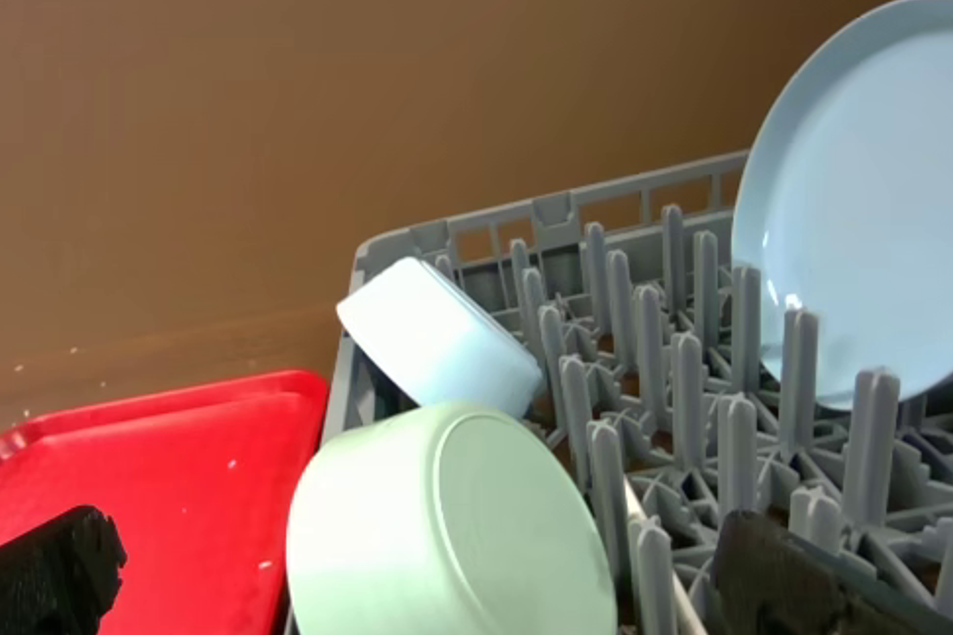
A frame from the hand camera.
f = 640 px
With the gripper as reference, the blue plate seen at (891, 210) sits to the right.
Measured along the approach axis, the fingertips are short of the blue plate seen at (891, 210) by 0.224 m.
